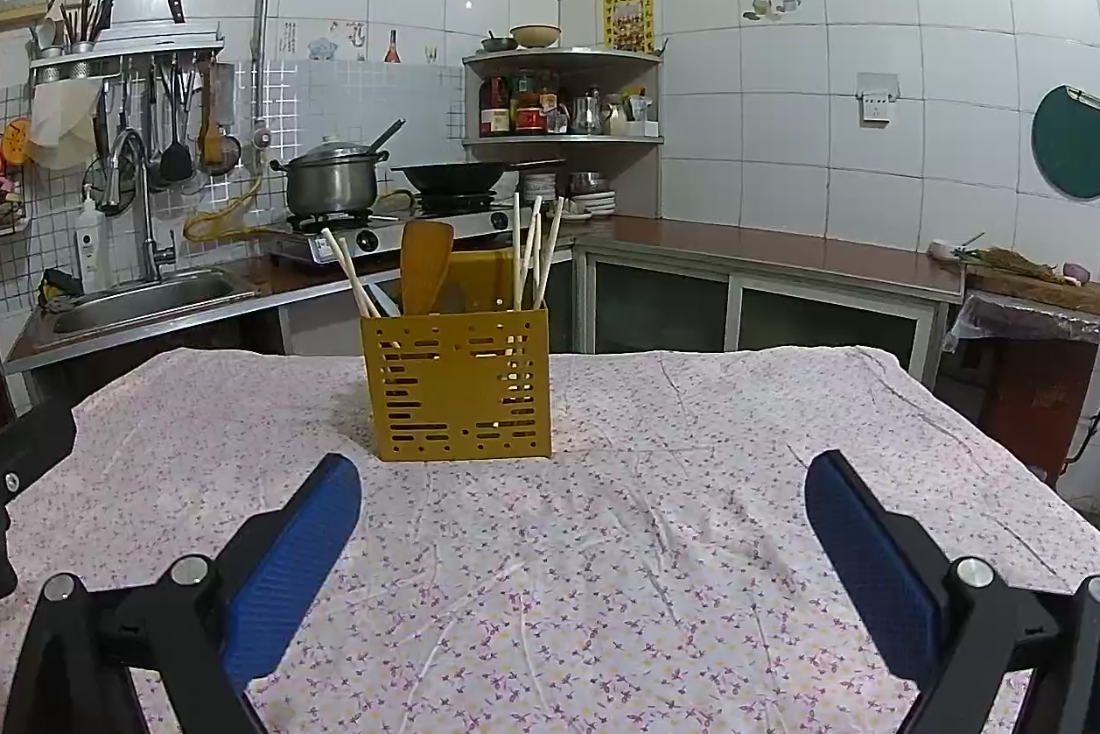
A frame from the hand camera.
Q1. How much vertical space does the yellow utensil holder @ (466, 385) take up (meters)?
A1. 0.115 metres

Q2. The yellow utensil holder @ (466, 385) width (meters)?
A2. 0.150 metres

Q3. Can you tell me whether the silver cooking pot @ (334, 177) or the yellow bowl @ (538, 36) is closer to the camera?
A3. The silver cooking pot

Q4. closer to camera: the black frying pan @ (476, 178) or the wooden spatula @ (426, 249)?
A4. The wooden spatula

